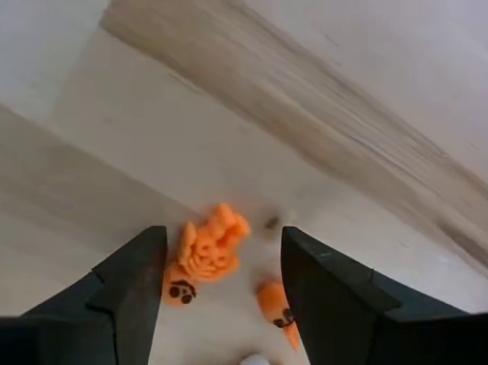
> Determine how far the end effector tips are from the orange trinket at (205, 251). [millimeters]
11
